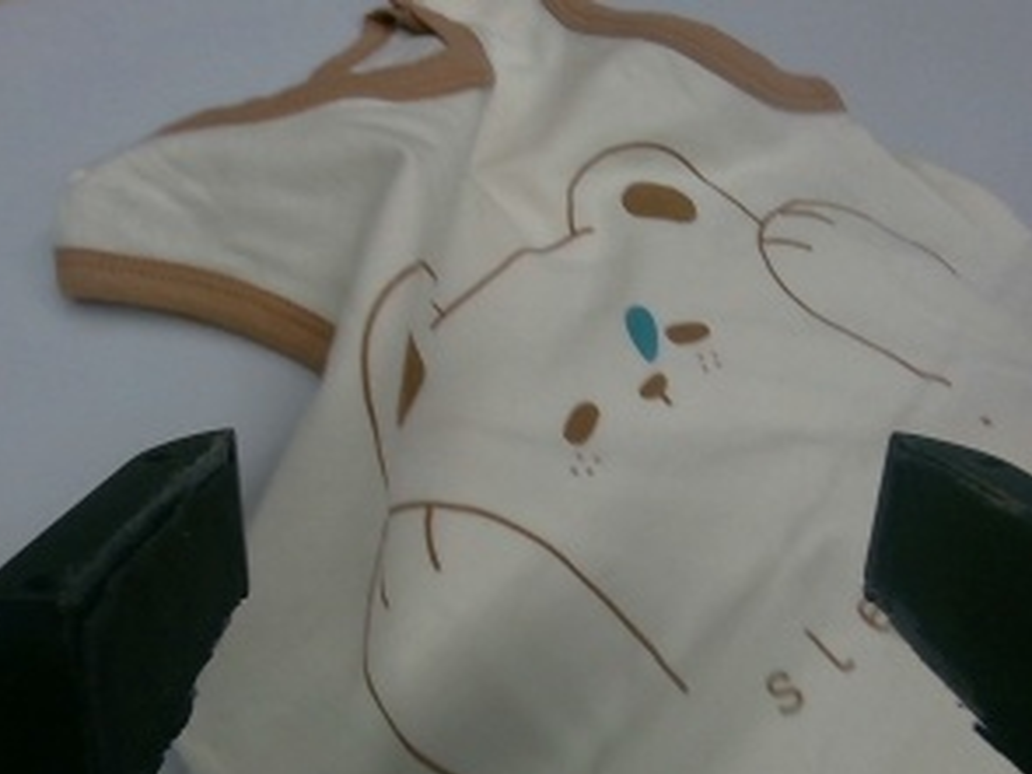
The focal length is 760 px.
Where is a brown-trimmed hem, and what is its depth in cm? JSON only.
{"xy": [99, 274], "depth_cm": 18.6}
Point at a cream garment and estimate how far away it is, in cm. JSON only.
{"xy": [627, 292], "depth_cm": 20.7}
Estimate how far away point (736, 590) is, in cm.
16.5
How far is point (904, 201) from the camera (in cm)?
24.0
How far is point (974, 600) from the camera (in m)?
0.079
